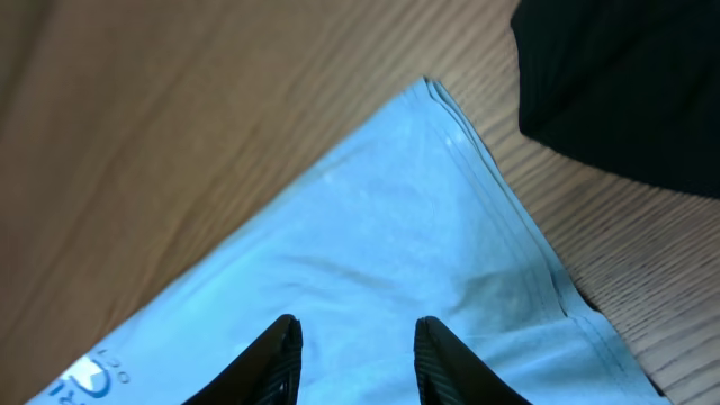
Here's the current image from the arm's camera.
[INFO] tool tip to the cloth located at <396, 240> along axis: 16 cm
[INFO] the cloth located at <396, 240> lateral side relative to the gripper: right
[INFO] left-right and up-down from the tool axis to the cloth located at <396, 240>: 3 cm right; 6 cm down
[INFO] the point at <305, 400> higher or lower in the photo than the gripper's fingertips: lower
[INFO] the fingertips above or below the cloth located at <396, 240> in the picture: below
